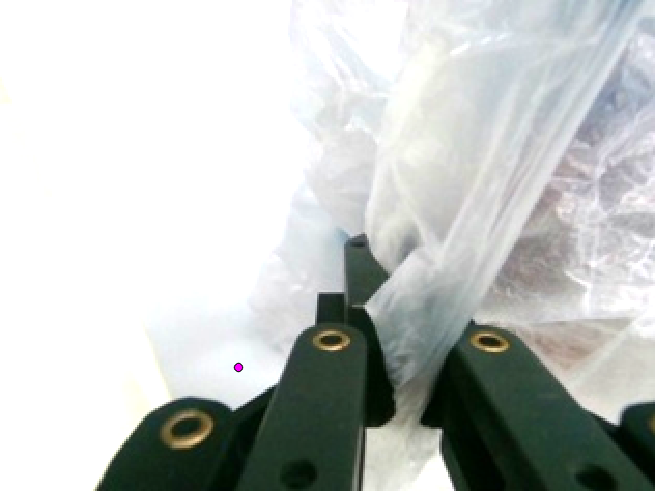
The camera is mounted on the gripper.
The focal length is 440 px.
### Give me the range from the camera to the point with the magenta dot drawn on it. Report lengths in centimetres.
17.6

